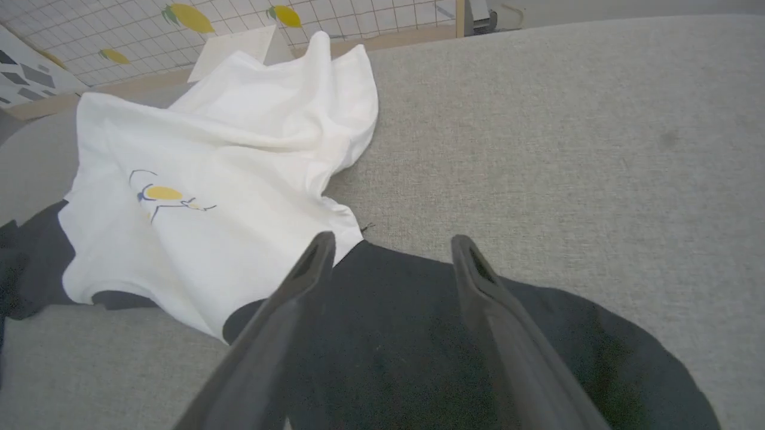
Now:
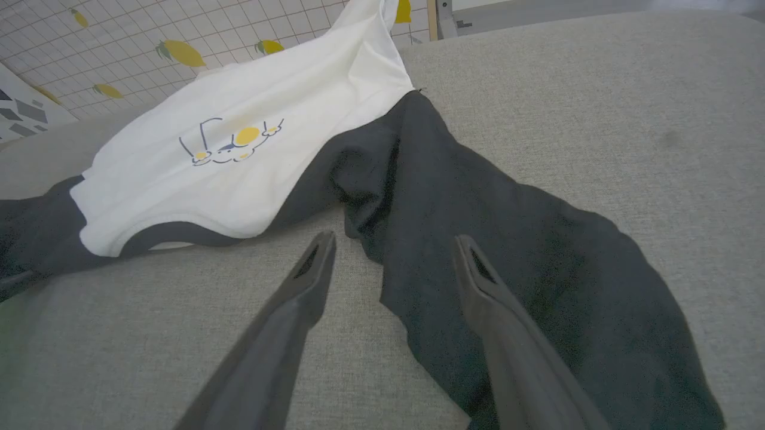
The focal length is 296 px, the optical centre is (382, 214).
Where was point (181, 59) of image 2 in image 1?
[189, 24]
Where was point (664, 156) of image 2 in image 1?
[716, 219]
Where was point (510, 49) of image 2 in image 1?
[556, 62]
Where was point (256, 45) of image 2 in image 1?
[267, 11]
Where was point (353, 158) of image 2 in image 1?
moved
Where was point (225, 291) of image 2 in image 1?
hidden
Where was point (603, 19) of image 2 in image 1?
[664, 29]
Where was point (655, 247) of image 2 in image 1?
[694, 327]
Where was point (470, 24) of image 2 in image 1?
out of view
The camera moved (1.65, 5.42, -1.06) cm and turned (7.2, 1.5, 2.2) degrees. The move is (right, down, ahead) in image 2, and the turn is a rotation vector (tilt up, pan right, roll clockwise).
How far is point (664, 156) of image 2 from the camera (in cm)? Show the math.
Match in image 1: (716, 219)
Lens distortion: too large to triangulate
Estimated depth ≈ 18.3 cm
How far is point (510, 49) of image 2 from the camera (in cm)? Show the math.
Match in image 1: (556, 62)
Lens distortion: small
Without the rotation = (556, 62) rotated by (-7.2, -1.5, -2.2) degrees = (532, 102)
Disparity in y = 102 - 49 = 53 px
Pixels from centre = 102 - 214 = -112 px
Depth = (focal length · move down - pixels from centre · move ahead) / disparity = (296 · 5.42 - (-112) · (-1.06)) / 53 = (1604.32 - 118.72) / 53 = 1485.6 / 53 = 28.0 cm
